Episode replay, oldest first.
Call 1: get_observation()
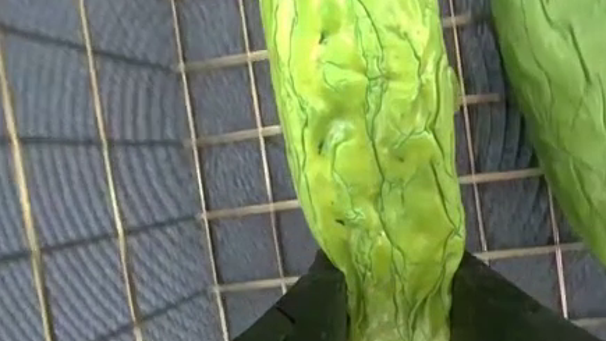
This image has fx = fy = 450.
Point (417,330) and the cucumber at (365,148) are 4.0 cm apart.
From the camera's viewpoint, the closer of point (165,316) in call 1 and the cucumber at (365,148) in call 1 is the cucumber at (365,148) in call 1.
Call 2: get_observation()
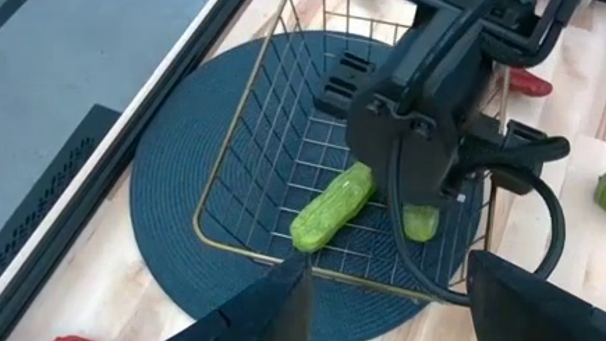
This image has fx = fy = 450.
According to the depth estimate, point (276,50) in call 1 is 9.0 cm from the camera.
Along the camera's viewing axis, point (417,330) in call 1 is 9.1 cm out.
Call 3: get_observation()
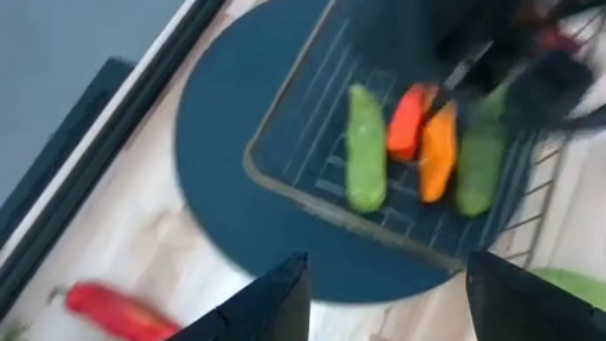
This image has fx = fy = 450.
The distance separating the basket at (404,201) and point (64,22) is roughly 164.8 cm.
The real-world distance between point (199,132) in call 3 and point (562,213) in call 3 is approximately 38.4 cm.
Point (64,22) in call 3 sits 169.0 cm from the camera.
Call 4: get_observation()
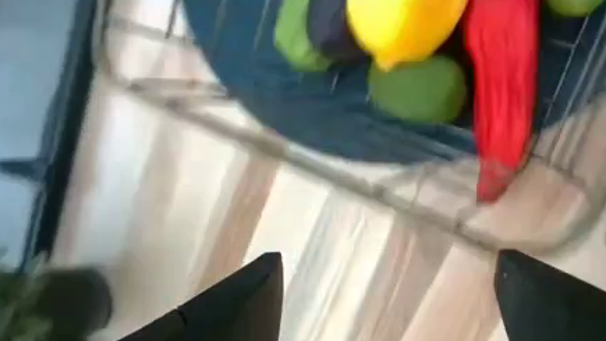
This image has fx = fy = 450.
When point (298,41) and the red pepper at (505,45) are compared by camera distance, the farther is point (298,41).
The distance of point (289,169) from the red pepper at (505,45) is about 17.0 cm.
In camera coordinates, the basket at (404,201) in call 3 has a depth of 44.6 cm.
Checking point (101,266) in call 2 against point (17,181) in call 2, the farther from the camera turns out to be point (17,181) in call 2.
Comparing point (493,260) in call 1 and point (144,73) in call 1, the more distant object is point (144,73) in call 1.
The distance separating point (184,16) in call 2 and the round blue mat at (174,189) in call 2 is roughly 143.3 cm.
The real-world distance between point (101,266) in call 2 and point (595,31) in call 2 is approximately 65.1 cm.
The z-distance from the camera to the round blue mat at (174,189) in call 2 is 49.9 cm.
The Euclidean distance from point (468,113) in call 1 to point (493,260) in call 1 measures 5.5 cm.
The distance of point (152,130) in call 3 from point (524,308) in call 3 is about 48.4 cm.
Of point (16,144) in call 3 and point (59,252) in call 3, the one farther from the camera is point (16,144) in call 3.
